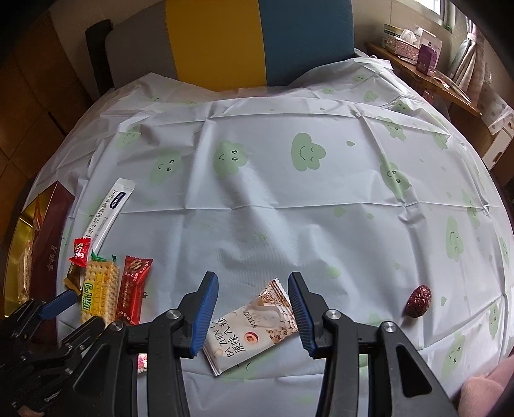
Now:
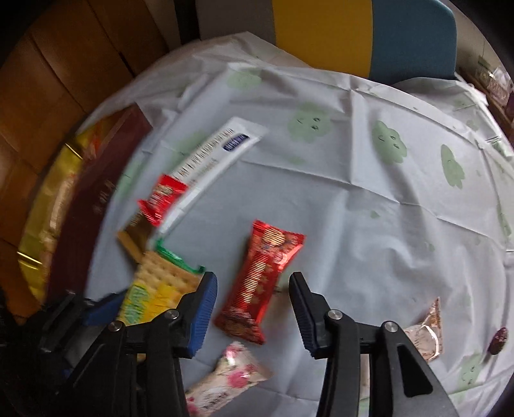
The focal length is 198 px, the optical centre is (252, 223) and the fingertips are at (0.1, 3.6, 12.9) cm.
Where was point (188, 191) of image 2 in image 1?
[94, 242]
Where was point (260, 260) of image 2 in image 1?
[127, 281]
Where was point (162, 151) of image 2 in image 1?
[79, 217]
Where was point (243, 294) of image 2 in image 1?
[122, 302]
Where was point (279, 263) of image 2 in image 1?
[136, 280]
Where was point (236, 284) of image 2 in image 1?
[119, 297]
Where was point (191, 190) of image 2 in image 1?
[95, 241]
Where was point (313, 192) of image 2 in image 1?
[161, 223]
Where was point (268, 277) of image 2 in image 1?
[131, 289]
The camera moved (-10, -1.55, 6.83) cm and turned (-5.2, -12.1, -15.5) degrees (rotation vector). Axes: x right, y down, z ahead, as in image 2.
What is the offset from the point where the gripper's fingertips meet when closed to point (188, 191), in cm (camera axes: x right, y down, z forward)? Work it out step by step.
In image 1: (94, 242)
Lens distortion: too large to triangulate
Depth by eye ~ 16.0 cm
Right of the camera ~ -5.4 cm
Down from the camera ~ -2.8 cm
Offset = (right, down, depth) - fingertips = (-5.4, -2.8, 16.0) - (0.1, 3.6, 12.9) = (-5.5, -6.4, 3.1) cm
Would the fingertips close on that exact spot? no
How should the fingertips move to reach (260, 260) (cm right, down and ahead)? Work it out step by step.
In image 1: (127, 281)
Lens distortion: too large to triangulate
Depth by eye ~ 12.3 cm
Right of the camera = (x - centre x) * depth / focal length = (260 - 252) * 12.3 / 198 = 0.5 cm
Down from the camera = (y - centre y) * depth / focal length = (260 - 223) * 12.3 / 198 = 2.3 cm
Offset = (right, down, depth) - fingertips = (0.5, 2.3, 12.3) - (0.1, 3.6, 12.9) = (0.4, -1.3, -0.6) cm
Would the fingertips close on that exact spot? maybe
